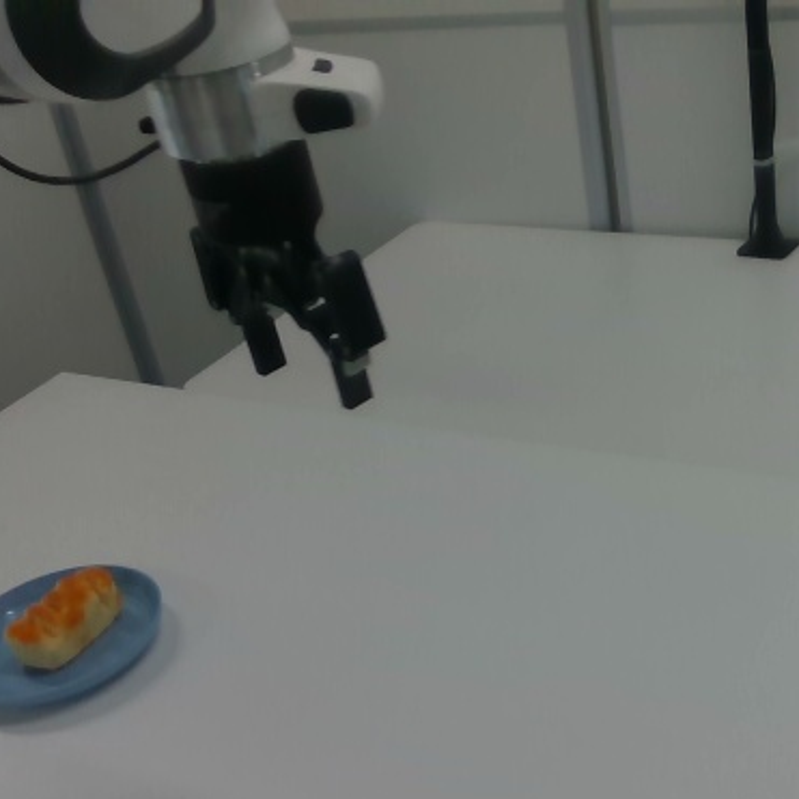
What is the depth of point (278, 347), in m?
0.89
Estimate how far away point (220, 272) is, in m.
0.85
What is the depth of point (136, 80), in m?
0.66
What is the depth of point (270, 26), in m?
0.72
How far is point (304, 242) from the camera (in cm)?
77.9
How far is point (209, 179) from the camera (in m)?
0.75
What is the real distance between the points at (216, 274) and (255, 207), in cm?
11.1
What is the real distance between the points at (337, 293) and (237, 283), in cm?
9.4
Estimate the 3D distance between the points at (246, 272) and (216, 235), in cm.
4.1
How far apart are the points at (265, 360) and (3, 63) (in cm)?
28.6
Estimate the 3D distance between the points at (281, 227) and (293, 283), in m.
0.04
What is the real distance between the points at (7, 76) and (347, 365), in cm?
25.0
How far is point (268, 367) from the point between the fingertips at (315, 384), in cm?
4.4
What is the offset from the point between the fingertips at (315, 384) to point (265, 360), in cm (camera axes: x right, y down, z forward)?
-3.7, -1.8, 1.8
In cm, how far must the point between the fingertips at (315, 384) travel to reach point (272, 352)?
4.6
